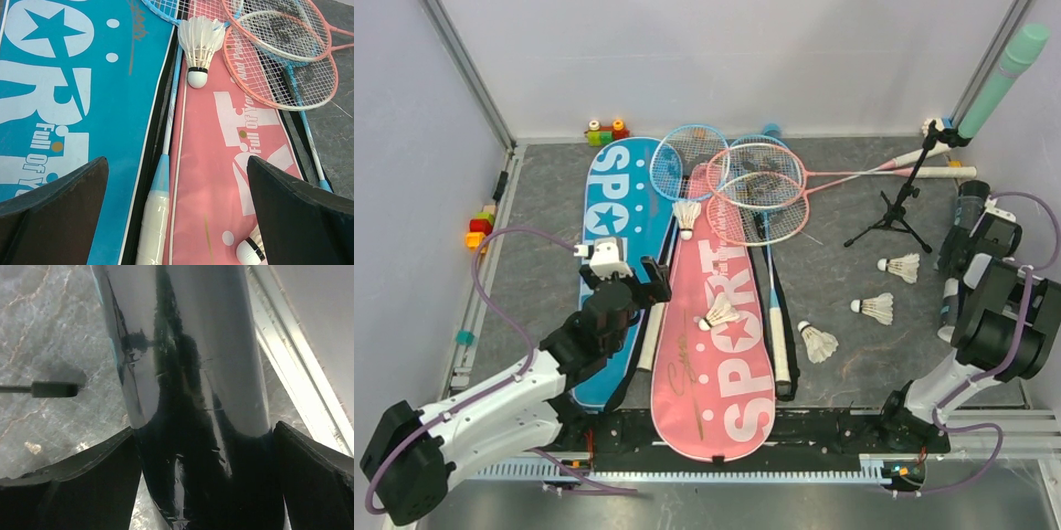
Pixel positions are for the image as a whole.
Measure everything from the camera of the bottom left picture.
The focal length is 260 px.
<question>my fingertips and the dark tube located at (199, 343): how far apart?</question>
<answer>0.064 m</answer>
